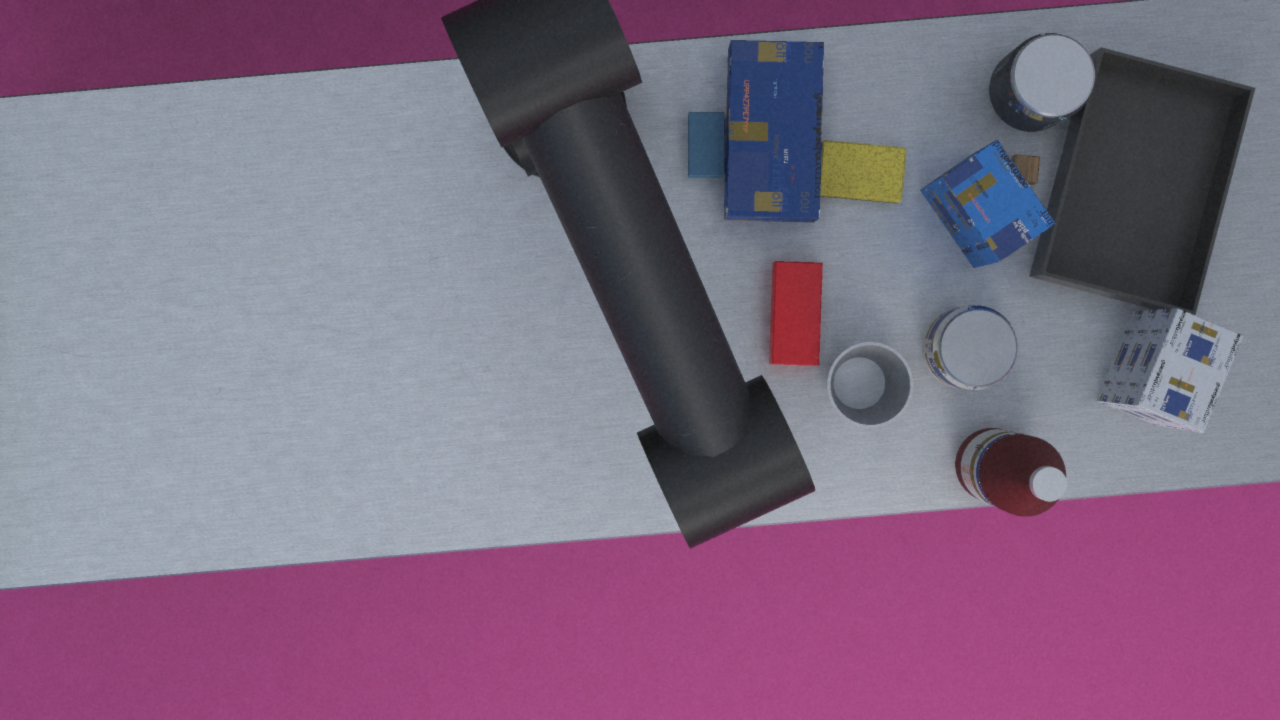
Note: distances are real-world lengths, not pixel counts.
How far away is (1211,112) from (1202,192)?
8.2cm

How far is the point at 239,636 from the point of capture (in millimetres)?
2736

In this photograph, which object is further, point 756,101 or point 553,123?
point 756,101

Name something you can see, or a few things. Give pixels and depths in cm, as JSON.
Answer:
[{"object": "cup", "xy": [870, 385], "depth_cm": 211.6}, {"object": "box", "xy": [773, 131], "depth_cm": 204.9}]

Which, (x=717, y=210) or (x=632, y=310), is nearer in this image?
(x=632, y=310)

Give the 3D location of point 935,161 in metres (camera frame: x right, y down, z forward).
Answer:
(0.303, -0.203, 2.119)

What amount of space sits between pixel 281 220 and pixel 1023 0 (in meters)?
1.115

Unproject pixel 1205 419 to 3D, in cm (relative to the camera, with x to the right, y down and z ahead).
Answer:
(53.1, 5.6, 194.2)

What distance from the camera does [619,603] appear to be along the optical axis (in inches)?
107.67

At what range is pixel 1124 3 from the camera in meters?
2.117

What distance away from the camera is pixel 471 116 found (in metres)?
2.119

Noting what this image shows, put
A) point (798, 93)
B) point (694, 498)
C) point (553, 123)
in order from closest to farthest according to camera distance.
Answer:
1. point (553, 123)
2. point (694, 498)
3. point (798, 93)

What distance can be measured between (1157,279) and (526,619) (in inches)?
39.86

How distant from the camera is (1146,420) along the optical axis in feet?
6.905

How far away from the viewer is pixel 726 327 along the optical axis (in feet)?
6.956

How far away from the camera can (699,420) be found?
160.4 cm

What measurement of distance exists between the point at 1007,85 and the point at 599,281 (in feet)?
2.097

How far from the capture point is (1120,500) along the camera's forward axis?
2.733 metres
